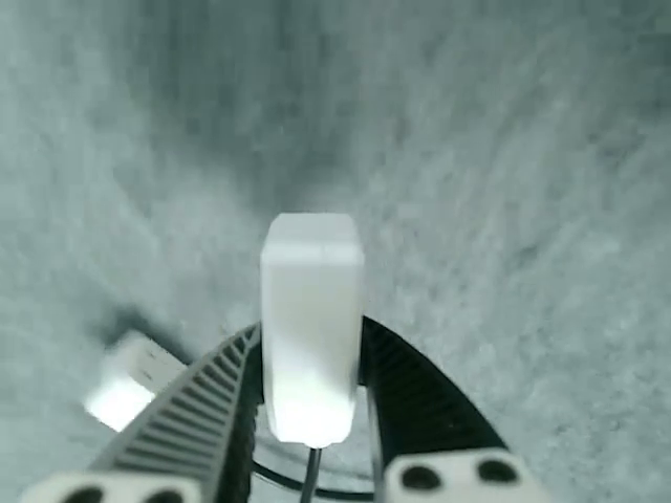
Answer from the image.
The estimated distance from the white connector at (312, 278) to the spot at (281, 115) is 3.4in.
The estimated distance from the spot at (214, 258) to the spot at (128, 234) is 1.3in.
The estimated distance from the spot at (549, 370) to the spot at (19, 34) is 9.5in.
